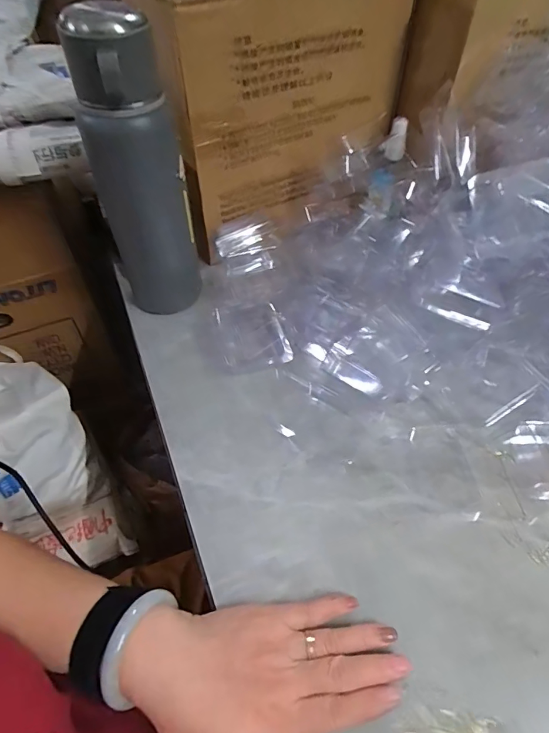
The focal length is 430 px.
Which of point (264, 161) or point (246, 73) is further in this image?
point (264, 161)

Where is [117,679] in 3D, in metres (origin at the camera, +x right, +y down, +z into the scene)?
(-0.095, 0.190, 0.261)

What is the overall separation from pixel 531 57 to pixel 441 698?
62.5 cm

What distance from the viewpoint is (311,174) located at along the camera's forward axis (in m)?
0.545

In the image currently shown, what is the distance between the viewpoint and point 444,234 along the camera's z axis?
472mm

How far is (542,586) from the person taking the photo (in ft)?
1.078

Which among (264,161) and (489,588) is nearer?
(489,588)

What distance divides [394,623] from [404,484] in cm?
11.0

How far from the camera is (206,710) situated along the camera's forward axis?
0.836 feet

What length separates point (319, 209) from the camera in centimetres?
54.2

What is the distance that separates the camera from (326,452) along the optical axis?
1.321ft

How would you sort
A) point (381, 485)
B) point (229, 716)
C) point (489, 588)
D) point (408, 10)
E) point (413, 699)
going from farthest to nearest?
point (408, 10)
point (381, 485)
point (489, 588)
point (413, 699)
point (229, 716)

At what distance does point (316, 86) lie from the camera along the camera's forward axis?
477 mm

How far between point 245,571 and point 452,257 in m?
0.373

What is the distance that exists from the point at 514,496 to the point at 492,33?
1.533 ft

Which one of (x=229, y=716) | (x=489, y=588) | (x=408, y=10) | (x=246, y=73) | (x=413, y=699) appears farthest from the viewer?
(x=408, y=10)

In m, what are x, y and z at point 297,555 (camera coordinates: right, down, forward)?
(0.019, 0.150, 0.341)

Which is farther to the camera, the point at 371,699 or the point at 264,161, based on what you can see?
the point at 264,161

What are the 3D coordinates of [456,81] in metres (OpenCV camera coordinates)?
(0.198, -0.310, 0.465)

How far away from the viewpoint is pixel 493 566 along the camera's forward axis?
13.25 inches

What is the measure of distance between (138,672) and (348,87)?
1.946 feet

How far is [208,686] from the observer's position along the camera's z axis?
0.262 m

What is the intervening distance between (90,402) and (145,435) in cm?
11.6
